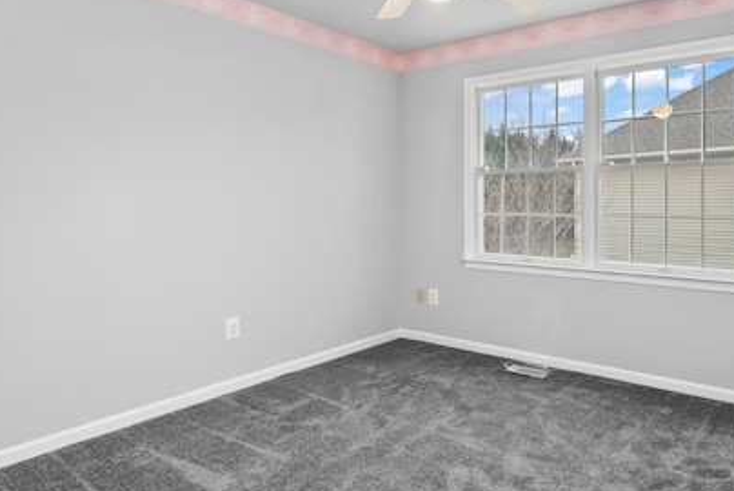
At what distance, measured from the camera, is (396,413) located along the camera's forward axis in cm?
319

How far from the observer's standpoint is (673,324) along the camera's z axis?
10.7 feet

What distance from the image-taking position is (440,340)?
4.55 meters

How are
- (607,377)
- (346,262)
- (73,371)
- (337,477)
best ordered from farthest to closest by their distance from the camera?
1. (346,262)
2. (607,377)
3. (73,371)
4. (337,477)

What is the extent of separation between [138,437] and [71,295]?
796 millimetres

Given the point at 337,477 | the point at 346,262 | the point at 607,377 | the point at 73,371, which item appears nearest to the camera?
the point at 337,477

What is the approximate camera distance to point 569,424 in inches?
114

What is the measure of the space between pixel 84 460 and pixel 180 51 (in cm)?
218

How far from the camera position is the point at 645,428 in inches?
110

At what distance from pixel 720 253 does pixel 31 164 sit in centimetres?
379

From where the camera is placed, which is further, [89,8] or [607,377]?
[607,377]

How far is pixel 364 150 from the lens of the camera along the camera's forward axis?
4429mm

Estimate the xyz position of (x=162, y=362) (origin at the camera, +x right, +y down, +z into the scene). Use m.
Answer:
(-1.14, 0.65, 3.36)

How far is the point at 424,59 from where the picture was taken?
448 cm

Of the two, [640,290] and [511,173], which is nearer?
[640,290]

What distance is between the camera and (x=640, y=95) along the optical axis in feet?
11.1

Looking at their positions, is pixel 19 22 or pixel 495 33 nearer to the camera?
pixel 19 22

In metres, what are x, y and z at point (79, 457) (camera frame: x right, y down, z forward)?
(-1.32, 0.98, 2.85)

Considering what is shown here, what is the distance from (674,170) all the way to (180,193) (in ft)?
10.1

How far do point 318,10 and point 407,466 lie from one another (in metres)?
2.85

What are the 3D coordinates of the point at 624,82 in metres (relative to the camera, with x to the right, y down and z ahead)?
(1.75, -1.11, 3.44)

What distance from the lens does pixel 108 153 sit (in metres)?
3.05

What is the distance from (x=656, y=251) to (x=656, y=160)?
0.60 metres
